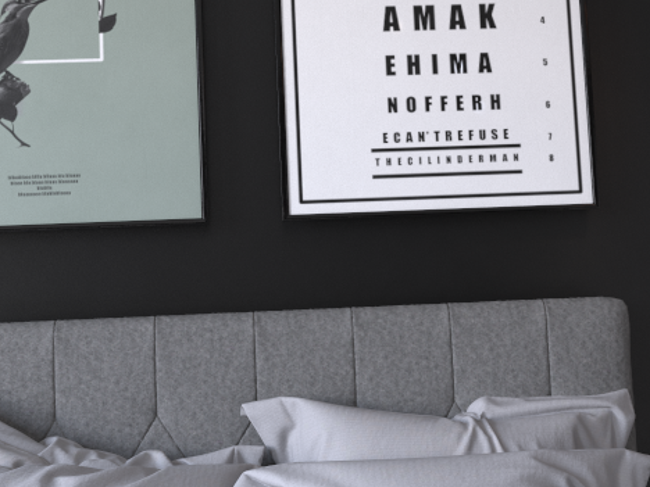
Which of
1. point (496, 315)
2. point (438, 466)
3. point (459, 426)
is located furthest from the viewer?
point (496, 315)

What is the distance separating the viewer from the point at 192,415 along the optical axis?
2.84 metres

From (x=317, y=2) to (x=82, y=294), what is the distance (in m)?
0.93

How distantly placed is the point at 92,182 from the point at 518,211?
105 centimetres

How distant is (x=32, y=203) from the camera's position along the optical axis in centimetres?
298

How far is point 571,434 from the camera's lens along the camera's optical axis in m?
2.77

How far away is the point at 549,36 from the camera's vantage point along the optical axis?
121 inches

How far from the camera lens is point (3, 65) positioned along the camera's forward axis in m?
2.99

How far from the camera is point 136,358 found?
9.36 ft

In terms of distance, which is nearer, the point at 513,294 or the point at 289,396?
the point at 289,396

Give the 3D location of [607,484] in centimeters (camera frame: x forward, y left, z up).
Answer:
(254, -58, -49)

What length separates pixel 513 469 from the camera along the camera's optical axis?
2441 mm

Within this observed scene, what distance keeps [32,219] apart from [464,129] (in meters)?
1.08

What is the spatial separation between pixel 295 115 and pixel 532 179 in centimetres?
61

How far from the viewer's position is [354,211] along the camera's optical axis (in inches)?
119

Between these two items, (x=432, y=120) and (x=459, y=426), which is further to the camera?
(x=432, y=120)

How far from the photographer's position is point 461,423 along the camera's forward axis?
2.74 metres

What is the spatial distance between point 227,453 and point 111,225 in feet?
2.06

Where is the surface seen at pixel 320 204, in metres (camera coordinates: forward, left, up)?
(3.02, 0.01, 0.10)

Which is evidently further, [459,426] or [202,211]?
[202,211]

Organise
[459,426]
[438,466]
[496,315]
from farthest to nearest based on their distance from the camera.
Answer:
[496,315]
[459,426]
[438,466]

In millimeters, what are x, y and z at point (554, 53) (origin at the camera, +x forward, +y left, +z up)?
(3079, -580, 480)

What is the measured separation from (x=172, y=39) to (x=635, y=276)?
4.27ft
